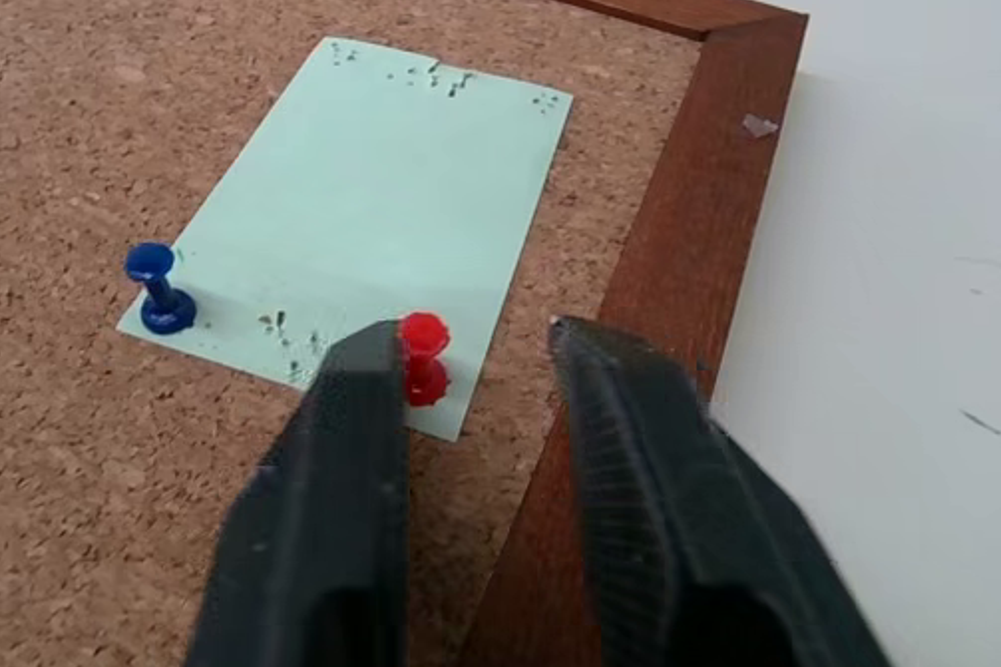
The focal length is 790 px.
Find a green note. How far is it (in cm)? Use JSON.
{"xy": [381, 220], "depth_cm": 12.3}
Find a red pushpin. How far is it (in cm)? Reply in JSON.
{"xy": [424, 357], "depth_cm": 10.0}
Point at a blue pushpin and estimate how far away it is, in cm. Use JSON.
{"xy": [156, 289], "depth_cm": 10.4}
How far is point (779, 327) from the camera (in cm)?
12.6
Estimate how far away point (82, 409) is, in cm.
10.1
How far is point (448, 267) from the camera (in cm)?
11.8
